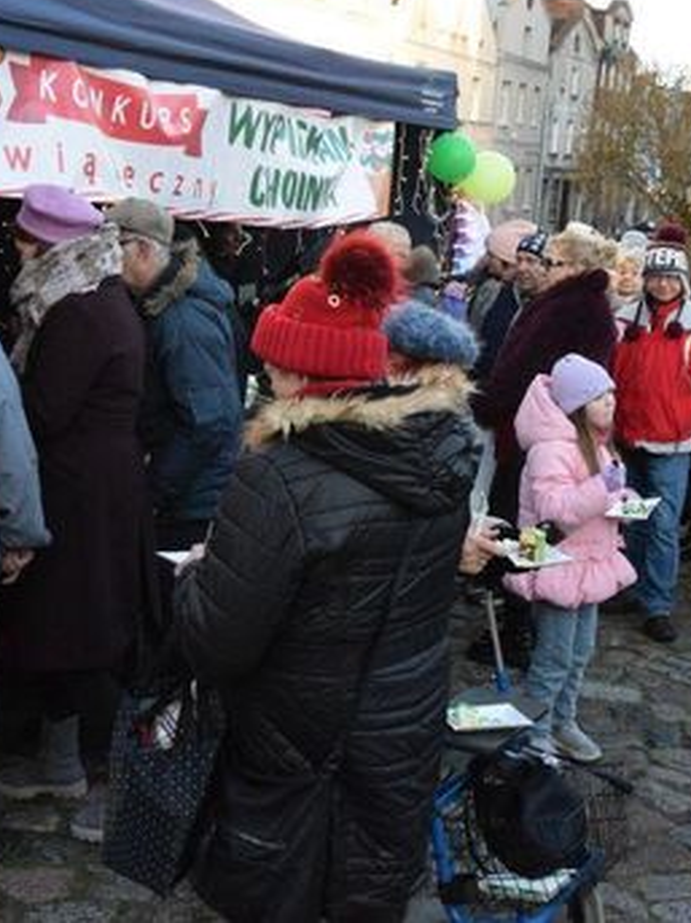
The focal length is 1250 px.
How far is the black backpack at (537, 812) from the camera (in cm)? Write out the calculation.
Endpoints: (526, 746), (526, 876)
Physical size ≈ 29.6 cm
Apparent size = 876 - 746 = 130 px
Depth = focal length * physical size / apparent size = 1250 * 29.6 / 130 = 284.6 cm
